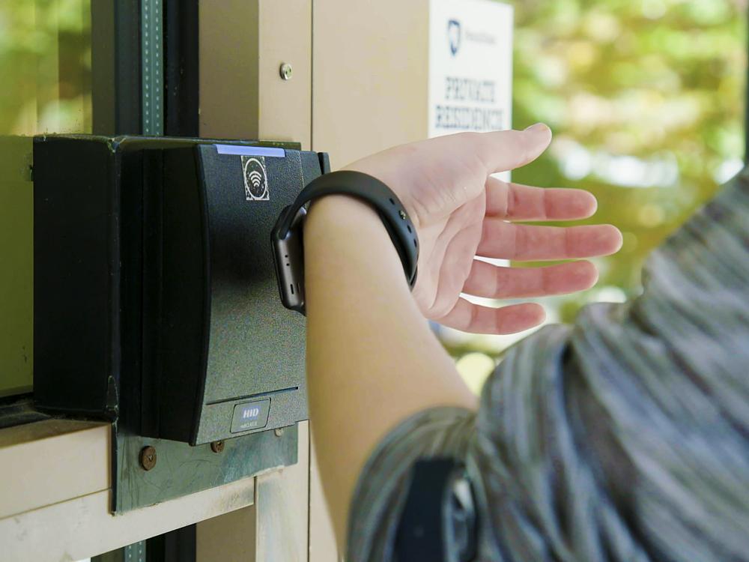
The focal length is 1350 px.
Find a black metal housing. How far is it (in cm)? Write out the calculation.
Pixel: (166, 284)
Opposite edges: (128, 138), (204, 441)
Span in pixels = sqrt((204 - 128)^2 + (441 - 138)^2) = 312 px
Real span: about 13.6 cm
Distance = focal length * real span / span in pixels = 1350 * 13.6 / 312 = 58.8 cm
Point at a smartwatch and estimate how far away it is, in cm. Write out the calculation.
Pixel: (338, 186)
Opposite edges: (273, 255), (401, 203)
Span in pixels = sqrt((401 - 273)^2 + (255 - 203)^2) = 138 px
Real span: about 5.3 cm
Distance = focal length * real span / span in pixels = 1350 * 5.3 / 138 = 51.8 cm
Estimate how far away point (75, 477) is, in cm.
56.7
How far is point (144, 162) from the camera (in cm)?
58.6
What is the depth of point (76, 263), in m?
0.581
